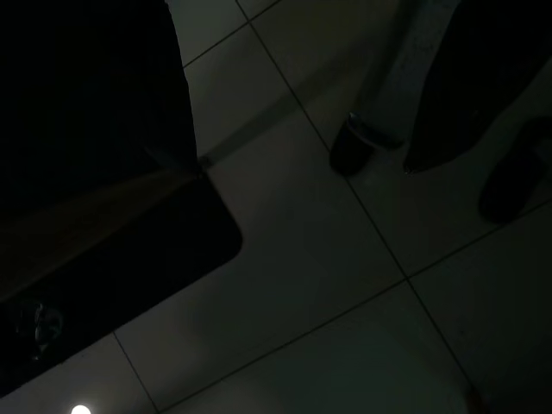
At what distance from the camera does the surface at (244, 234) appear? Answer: Around 67.6 centimetres
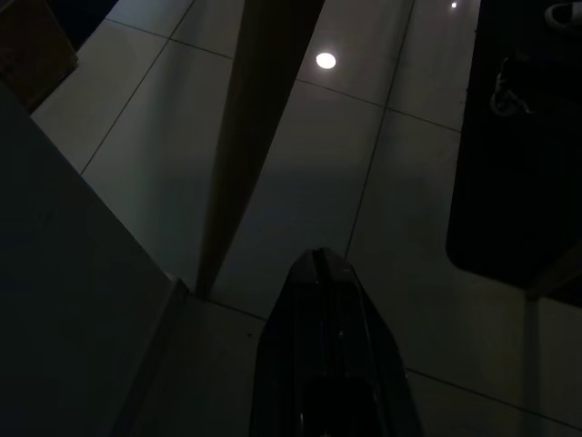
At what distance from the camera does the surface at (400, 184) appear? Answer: Around 83.6 centimetres
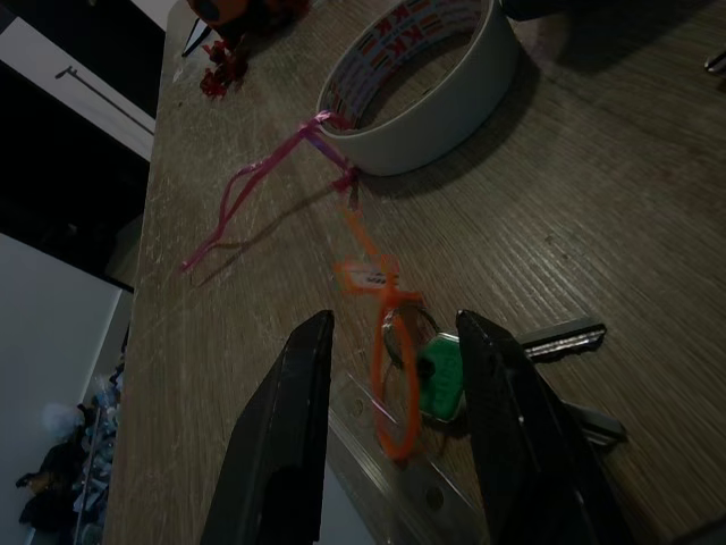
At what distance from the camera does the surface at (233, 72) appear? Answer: Around 39.0 centimetres
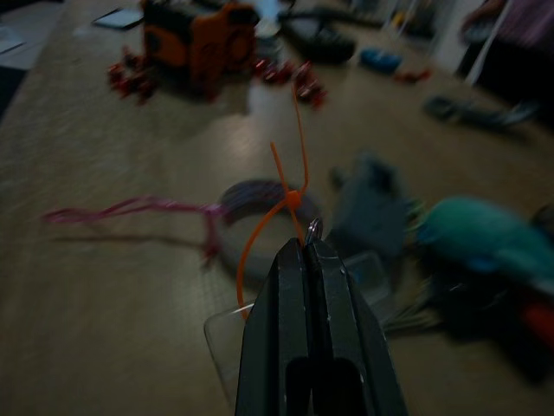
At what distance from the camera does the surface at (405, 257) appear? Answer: Around 27.5 centimetres
